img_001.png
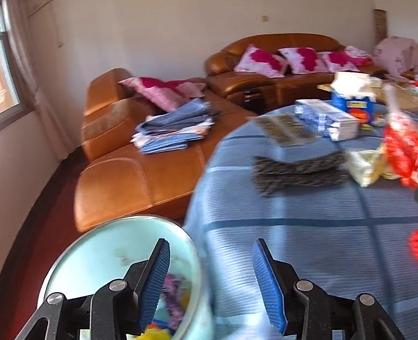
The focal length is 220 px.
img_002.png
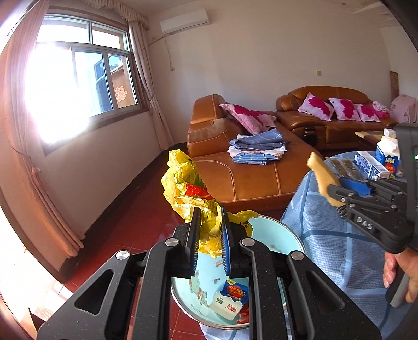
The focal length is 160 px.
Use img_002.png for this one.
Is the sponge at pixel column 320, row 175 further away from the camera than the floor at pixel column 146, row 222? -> no
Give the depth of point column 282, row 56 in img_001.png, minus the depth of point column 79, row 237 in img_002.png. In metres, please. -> 1.27 m
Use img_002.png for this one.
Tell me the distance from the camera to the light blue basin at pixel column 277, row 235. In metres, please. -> around 0.26 m
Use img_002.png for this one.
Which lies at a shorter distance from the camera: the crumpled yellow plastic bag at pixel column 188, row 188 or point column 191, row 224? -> point column 191, row 224
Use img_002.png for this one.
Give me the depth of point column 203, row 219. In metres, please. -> around 0.11 m
